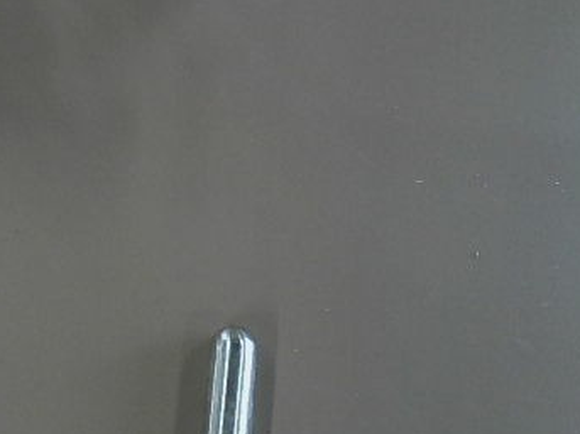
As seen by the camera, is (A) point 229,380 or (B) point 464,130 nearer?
(A) point 229,380

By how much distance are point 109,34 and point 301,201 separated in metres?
0.14

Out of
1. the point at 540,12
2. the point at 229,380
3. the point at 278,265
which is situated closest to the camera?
the point at 229,380

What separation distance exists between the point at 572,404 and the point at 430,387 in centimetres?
7.5

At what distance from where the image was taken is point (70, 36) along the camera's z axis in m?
0.42

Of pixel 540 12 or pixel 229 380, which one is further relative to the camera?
pixel 540 12

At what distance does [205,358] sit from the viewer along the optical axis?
0.40 m

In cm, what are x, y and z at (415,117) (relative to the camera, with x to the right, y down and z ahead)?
(6.7, -5.3, 43.4)

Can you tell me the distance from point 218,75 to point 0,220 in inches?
5.46

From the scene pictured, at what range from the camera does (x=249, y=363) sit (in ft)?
1.28

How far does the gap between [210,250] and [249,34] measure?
0.12m

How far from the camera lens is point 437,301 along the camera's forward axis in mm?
421

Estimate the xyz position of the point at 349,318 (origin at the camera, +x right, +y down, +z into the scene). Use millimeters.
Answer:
(31, 53, 414)

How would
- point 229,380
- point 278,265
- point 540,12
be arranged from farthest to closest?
1. point 540,12
2. point 278,265
3. point 229,380

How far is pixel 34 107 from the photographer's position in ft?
1.35

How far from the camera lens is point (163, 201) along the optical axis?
0.41 m

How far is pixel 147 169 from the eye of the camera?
413mm

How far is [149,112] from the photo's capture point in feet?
1.37

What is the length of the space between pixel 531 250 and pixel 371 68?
0.427 feet

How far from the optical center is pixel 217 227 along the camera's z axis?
413 millimetres

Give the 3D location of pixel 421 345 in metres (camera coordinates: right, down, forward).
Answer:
(0.069, 0.067, 0.416)

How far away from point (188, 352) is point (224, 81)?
0.14 metres

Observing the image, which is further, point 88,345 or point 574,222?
point 574,222
